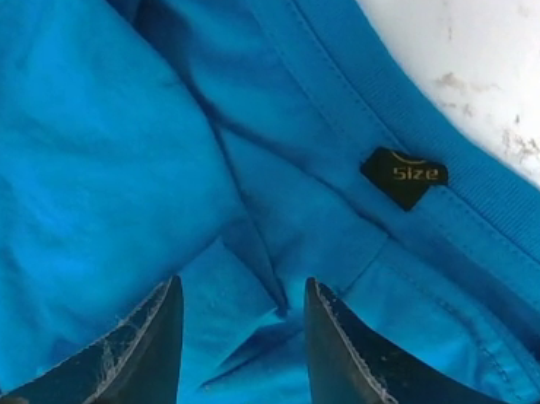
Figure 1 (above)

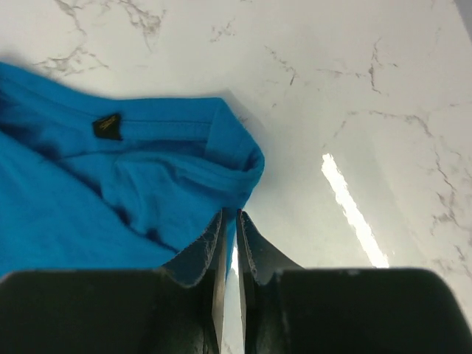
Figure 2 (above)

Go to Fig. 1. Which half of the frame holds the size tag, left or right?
right

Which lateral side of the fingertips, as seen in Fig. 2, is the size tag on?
left

